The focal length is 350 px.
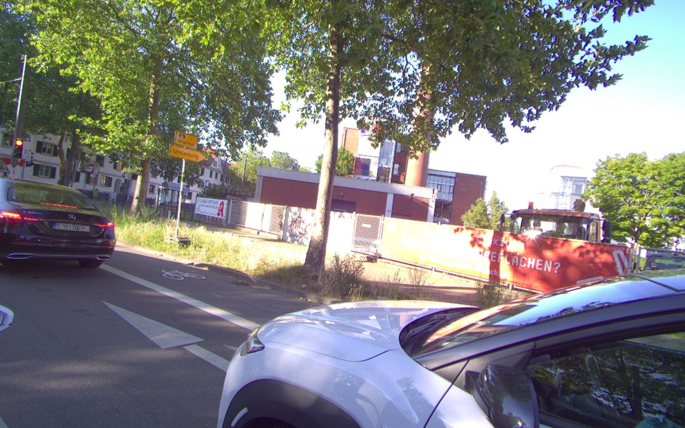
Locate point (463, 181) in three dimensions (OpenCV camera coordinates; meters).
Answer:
(21.10, -7.24, 62.28)

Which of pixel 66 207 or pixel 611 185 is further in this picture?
pixel 611 185

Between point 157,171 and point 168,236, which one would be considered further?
point 157,171

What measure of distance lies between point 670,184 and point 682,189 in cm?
68

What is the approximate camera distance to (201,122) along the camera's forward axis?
18.5 meters

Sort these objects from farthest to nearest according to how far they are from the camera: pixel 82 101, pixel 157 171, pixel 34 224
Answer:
pixel 157 171
pixel 82 101
pixel 34 224

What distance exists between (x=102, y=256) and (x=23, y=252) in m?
1.06

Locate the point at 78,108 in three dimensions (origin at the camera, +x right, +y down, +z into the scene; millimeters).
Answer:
(-22341, -9277, 29593)

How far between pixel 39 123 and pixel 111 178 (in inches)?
1333

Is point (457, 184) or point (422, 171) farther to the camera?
point (457, 184)

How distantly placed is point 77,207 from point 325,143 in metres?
4.89

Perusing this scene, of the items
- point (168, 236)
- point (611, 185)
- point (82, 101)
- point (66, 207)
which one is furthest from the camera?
point (82, 101)

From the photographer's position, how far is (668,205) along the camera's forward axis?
26.0 meters

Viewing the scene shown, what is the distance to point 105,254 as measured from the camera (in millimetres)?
6028

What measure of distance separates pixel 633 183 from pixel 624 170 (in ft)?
4.19

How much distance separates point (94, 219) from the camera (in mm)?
5890

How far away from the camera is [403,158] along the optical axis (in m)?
62.8

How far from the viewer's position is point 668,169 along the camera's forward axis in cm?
2318

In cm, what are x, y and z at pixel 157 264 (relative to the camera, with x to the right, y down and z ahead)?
(-436, 92, 821)

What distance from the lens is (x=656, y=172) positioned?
23313 mm

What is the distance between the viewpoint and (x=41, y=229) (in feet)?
17.4

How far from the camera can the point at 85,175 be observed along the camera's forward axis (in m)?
52.9

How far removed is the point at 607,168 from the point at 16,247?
1249 inches
